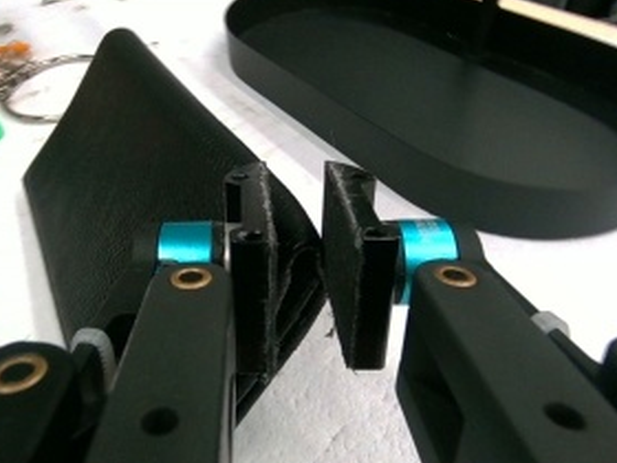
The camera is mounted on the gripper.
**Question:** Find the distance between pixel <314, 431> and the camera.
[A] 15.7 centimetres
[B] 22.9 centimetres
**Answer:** [A] 15.7 centimetres

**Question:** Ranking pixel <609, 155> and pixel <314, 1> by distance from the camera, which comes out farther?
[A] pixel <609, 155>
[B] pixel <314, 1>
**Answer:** [B] pixel <314, 1>

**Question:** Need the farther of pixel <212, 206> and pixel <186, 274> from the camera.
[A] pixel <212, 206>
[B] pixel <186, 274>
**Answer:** [A] pixel <212, 206>

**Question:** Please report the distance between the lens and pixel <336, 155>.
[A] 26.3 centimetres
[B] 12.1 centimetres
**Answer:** [A] 26.3 centimetres

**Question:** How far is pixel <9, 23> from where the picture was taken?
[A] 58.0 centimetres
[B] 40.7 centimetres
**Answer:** [B] 40.7 centimetres

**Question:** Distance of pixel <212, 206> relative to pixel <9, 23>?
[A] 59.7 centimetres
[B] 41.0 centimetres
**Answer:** [B] 41.0 centimetres

